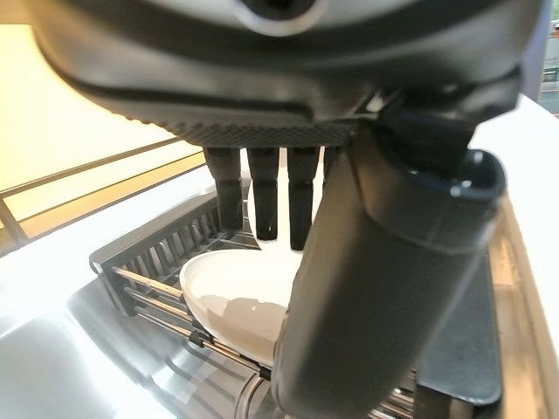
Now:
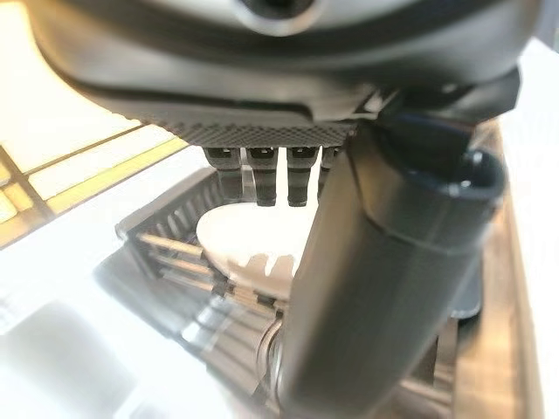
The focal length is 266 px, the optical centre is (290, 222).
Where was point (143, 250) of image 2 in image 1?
[118, 284]
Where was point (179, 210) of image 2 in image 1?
[163, 240]
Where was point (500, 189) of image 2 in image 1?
on the gripper
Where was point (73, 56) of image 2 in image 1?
on the gripper
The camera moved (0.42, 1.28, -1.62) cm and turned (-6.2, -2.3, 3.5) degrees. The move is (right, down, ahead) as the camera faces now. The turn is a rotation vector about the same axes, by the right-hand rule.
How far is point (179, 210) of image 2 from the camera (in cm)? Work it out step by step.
In image 1: (163, 240)
Lens distortion: small
Without the rotation = (163, 240) rotated by (6.2, 2.3, -3.5) degrees = (177, 218)
Disparity in y = 218 − 210 = 8 px, too small to triangulate
Depth by eye ≈ 41.1 cm
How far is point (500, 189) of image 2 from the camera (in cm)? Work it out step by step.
In image 1: it moves with the camera, so can't triangulate
Depth by eye ≈ 5.3 cm
